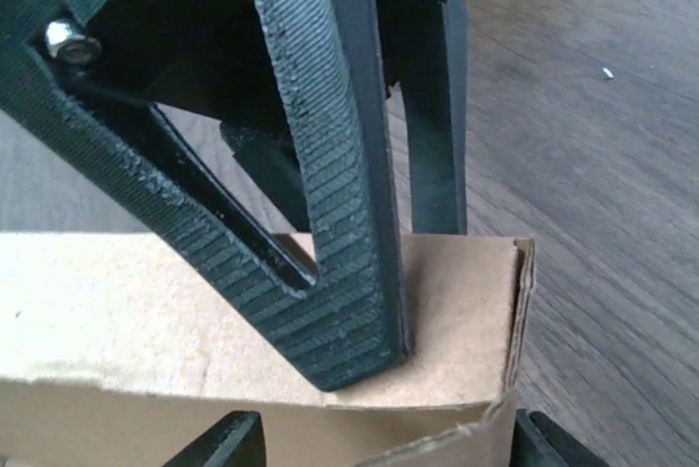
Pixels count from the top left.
Along the tool's pointing axis, how far past the tip is the box at pixel <103, 355>, in cm?
0.7 cm forward.
sideways and vertical correction to aim the gripper at the box at pixel <103, 355>, in cm?
You'd go 5.3 cm left and 1.4 cm up.
